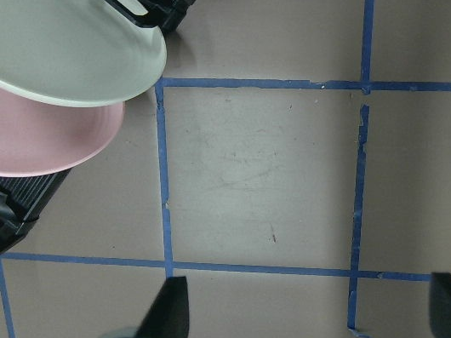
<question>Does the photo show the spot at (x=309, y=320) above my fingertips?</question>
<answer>no</answer>
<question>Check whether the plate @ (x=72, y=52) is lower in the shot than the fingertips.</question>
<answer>no</answer>
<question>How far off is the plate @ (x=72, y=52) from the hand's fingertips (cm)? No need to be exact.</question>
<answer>33 centimetres</answer>
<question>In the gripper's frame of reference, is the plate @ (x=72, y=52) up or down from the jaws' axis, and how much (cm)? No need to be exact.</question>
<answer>up 12 centimetres</answer>
